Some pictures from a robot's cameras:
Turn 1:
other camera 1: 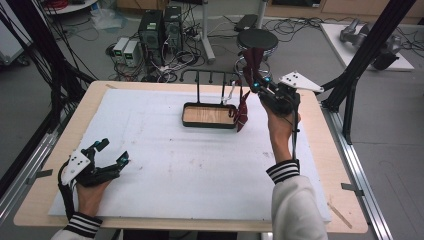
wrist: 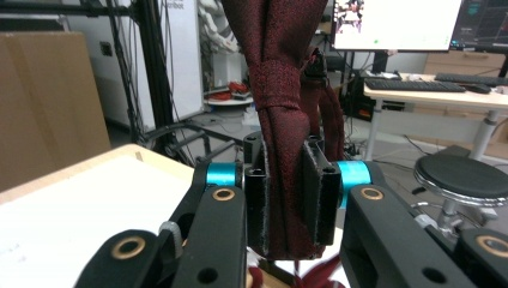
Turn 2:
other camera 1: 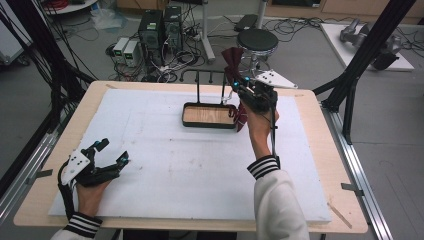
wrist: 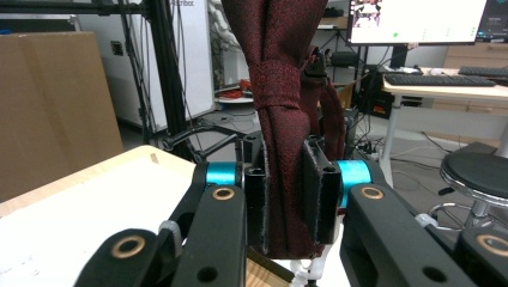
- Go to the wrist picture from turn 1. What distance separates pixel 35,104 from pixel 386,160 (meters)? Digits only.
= 2.339
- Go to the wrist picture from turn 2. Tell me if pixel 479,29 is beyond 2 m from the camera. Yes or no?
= no
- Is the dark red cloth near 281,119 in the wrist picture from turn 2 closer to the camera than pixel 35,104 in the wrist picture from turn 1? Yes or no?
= yes
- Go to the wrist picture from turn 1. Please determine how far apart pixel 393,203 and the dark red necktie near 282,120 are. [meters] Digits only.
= 0.043
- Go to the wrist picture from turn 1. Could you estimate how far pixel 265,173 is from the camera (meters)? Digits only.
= 0.082
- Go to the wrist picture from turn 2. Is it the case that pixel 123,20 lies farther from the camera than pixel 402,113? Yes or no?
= no
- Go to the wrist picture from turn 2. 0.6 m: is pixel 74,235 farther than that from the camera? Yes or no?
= no
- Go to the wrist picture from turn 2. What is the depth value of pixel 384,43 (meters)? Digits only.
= 1.380
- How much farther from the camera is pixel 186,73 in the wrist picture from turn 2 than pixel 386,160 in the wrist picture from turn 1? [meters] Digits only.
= 0.348
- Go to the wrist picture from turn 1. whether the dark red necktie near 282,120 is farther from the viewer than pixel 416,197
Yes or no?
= no
